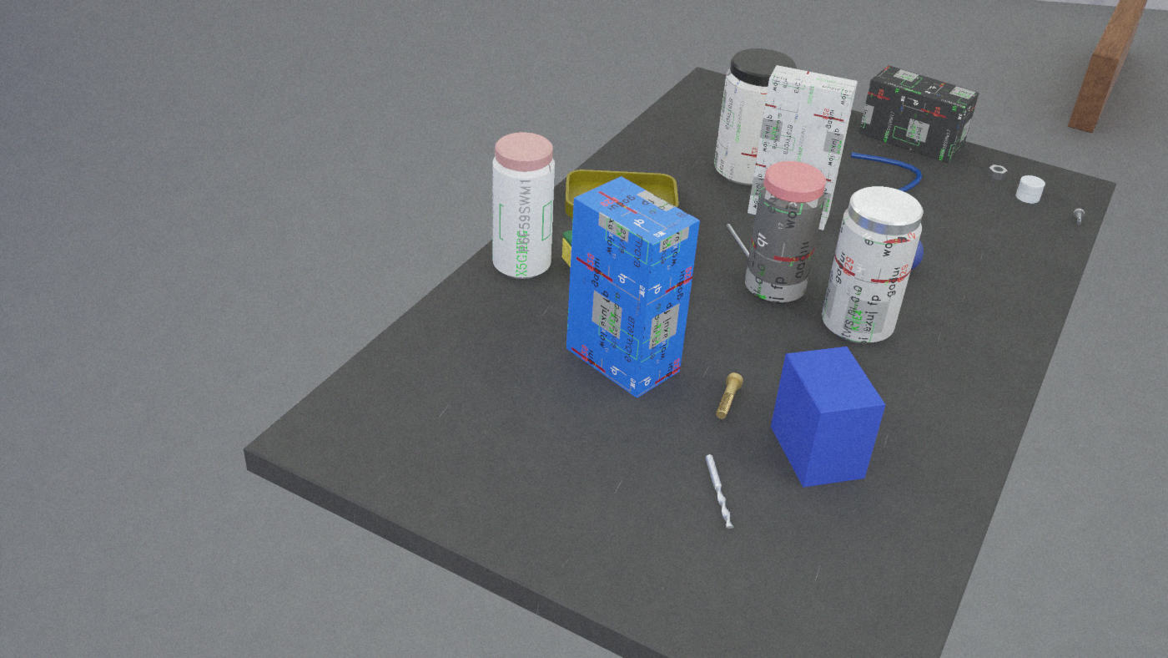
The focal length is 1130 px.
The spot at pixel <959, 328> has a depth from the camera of 117 centimetres.
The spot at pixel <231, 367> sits 245 centimetres from the camera.
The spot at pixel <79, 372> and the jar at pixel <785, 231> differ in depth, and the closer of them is the jar at pixel <785, 231>.
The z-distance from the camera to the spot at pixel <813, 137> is 124 centimetres.
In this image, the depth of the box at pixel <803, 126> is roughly 124 centimetres.
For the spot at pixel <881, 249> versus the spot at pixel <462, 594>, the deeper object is the spot at pixel <462, 594>.
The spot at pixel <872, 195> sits 109 centimetres from the camera.
